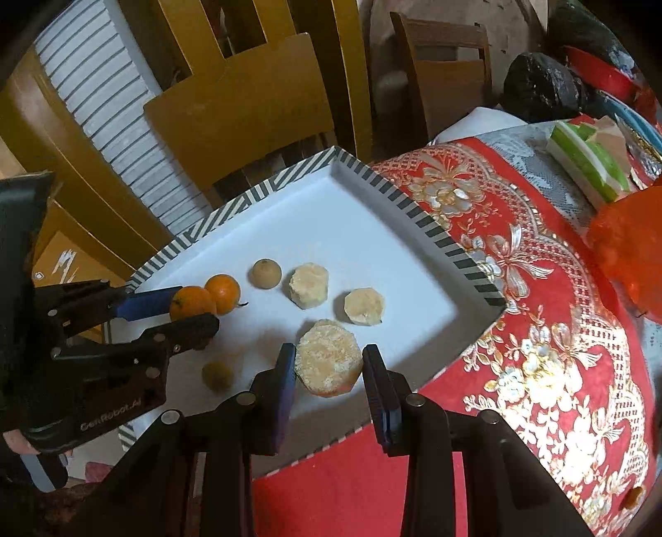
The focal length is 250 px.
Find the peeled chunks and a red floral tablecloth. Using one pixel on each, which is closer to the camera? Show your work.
Peeled chunks: at (308, 286), depth ≈ 19.4 cm
Red floral tablecloth: at (538, 331), depth ≈ 16.0 cm
Compare the depths: 16.0 < 19.4
Closer: red floral tablecloth
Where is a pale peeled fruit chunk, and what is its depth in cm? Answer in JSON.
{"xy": [329, 359], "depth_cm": 11.2}
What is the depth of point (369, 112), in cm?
63.7
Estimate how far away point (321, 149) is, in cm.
68.1
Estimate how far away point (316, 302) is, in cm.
19.9
